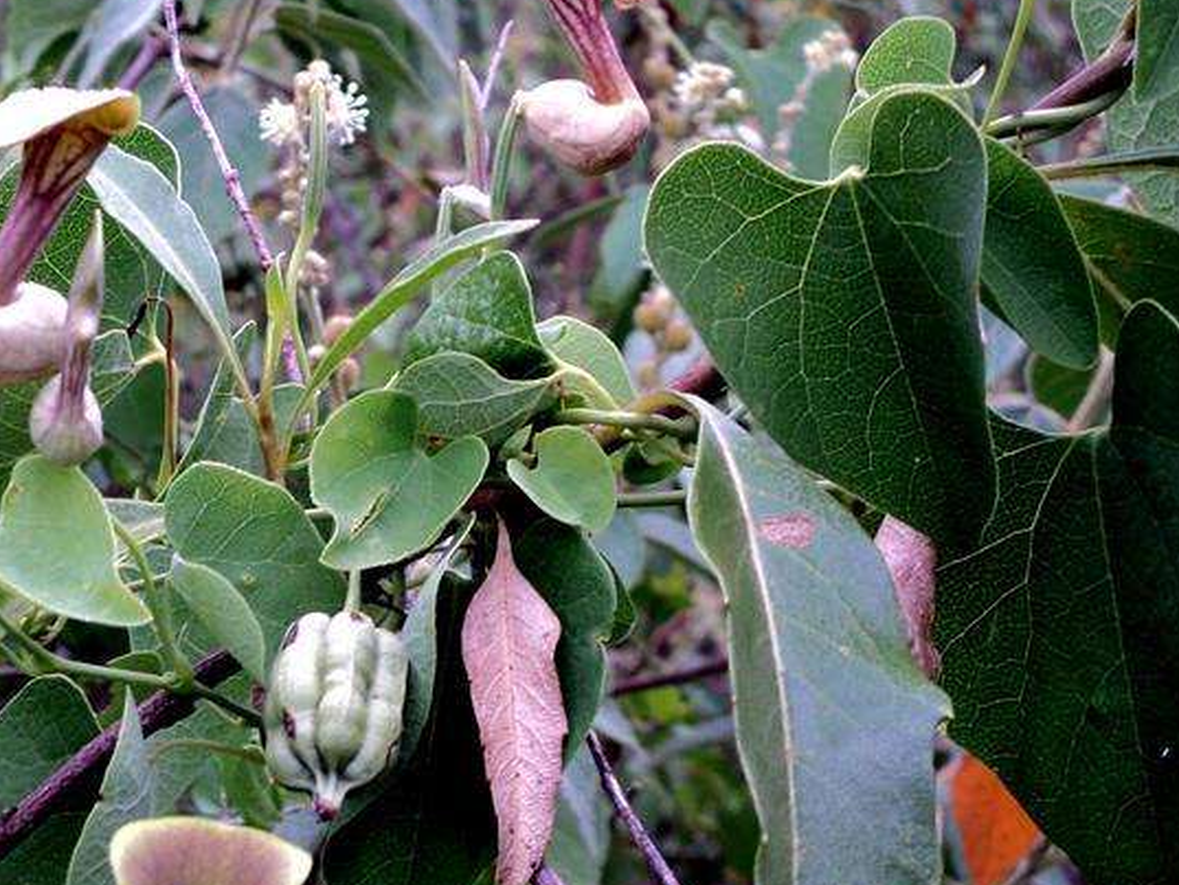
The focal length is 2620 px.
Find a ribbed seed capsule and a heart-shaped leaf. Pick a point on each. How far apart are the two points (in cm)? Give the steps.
Ribbed seed capsule: at (334, 706), depth ≈ 25.9 cm
Heart-shaped leaf: at (1112, 640), depth ≈ 27.7 cm
Offset in the image plane ≈ 8.3 cm
Depth offset = 27.7 - 25.9 = 1.8 cm
Total distance = √(offset in the image plane² + depth offset²) = √(8.3² + 1.8²) = 8.5 cm
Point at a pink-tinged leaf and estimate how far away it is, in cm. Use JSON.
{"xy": [514, 710], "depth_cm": 26.1}
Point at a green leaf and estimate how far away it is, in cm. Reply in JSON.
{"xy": [813, 778], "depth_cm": 25.0}
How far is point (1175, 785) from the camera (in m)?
0.273
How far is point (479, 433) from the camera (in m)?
0.277
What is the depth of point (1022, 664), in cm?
28.1
